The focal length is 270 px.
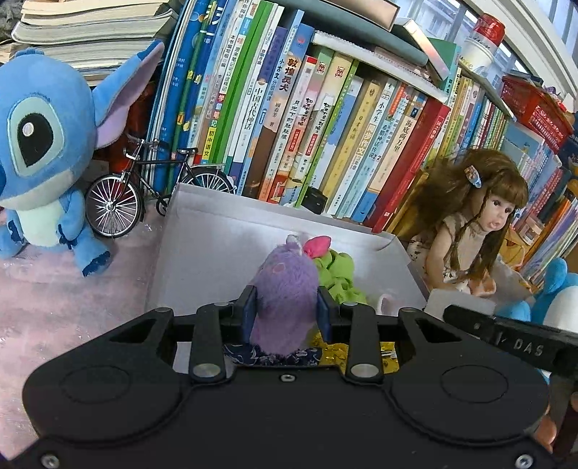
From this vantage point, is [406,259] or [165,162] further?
[406,259]

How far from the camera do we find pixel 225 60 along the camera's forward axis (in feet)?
0.766

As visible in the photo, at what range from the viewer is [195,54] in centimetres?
21.6

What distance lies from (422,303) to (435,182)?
0.552ft

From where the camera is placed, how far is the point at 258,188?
1.212 feet

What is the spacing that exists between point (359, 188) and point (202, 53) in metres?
0.291

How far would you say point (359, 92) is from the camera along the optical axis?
1.025 ft

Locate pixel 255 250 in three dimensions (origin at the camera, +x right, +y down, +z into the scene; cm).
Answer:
(-3.2, 2.3, 27.5)

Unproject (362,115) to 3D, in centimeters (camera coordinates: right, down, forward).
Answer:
(10.2, -15.2, 33.4)

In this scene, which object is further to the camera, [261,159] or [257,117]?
[261,159]

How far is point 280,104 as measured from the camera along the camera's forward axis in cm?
29.6

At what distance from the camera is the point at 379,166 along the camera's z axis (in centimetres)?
37.7

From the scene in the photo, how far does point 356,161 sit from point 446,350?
0.345 metres

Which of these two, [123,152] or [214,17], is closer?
[214,17]

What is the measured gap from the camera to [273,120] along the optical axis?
12.12 inches

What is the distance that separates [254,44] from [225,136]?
114 mm

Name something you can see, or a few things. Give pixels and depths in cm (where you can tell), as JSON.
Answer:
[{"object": "blue plush", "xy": [43, 152]}, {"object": "fuzzy purple plush toy", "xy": [285, 284], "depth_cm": 13.6}, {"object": "open white box", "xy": [252, 213], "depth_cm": 29.0}, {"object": "toy bicycle", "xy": [137, 194], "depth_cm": 25.1}, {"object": "pink fuzzy cloth", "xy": [72, 295], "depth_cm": 17.3}]

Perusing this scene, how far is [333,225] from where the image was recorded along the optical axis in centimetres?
32.8
